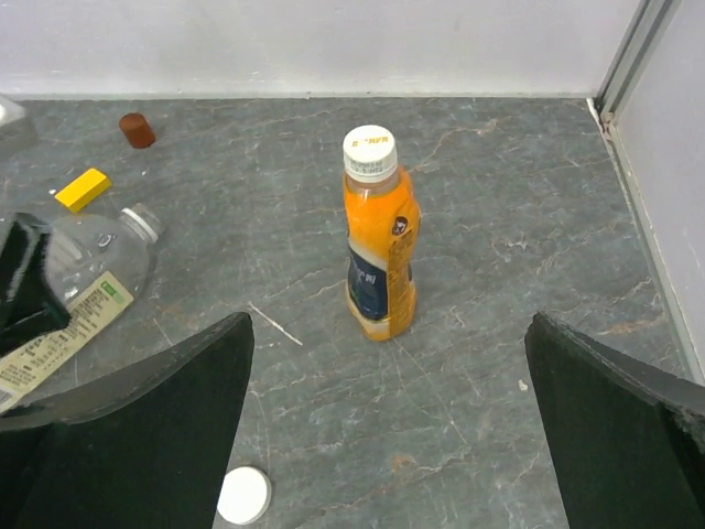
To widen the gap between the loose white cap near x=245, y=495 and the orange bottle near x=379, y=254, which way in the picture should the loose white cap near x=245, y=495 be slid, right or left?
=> left
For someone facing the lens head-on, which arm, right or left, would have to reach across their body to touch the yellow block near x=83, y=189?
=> left
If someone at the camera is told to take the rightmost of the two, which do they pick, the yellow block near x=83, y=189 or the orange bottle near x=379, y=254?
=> the orange bottle
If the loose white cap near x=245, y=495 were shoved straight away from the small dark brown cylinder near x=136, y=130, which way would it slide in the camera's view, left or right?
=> right
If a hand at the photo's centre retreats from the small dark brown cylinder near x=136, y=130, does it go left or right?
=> right
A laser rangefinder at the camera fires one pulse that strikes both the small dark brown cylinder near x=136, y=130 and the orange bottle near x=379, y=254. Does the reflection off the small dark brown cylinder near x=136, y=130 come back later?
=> yes
